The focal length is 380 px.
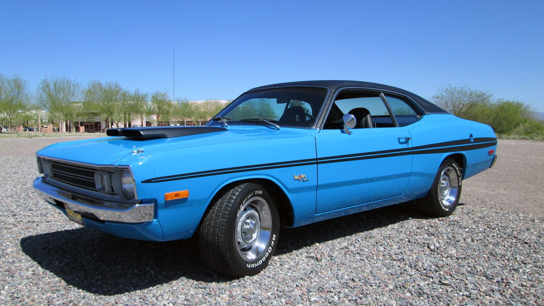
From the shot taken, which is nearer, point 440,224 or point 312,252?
point 312,252

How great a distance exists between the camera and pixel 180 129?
300cm

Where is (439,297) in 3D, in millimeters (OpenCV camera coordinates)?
(1138, 976, 2574)

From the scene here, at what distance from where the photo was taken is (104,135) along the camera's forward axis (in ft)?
105

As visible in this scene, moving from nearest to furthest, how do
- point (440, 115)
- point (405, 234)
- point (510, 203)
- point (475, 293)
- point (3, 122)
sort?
1. point (475, 293)
2. point (405, 234)
3. point (440, 115)
4. point (510, 203)
5. point (3, 122)

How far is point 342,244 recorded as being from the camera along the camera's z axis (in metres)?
3.59

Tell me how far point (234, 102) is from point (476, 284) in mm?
2940

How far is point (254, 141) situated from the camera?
9.42 ft

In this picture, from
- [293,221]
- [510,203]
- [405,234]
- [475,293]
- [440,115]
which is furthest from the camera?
[510,203]

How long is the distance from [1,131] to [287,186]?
50947mm

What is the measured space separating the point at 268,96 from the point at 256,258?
182 centimetres

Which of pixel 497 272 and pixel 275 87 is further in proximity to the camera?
pixel 275 87

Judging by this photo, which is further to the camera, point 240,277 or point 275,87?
point 275,87

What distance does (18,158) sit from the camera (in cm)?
1177

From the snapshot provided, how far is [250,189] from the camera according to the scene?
2746mm

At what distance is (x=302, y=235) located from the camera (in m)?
3.88

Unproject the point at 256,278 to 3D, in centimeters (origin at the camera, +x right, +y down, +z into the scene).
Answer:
(-12, 93, 282)

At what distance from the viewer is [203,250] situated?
2676 mm

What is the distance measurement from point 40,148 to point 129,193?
16467 millimetres

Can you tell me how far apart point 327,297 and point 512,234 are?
2534mm

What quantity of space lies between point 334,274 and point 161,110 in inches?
2272

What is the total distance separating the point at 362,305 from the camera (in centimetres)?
243

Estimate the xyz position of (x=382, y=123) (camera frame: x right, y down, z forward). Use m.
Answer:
(1.24, -0.33, 4.26)
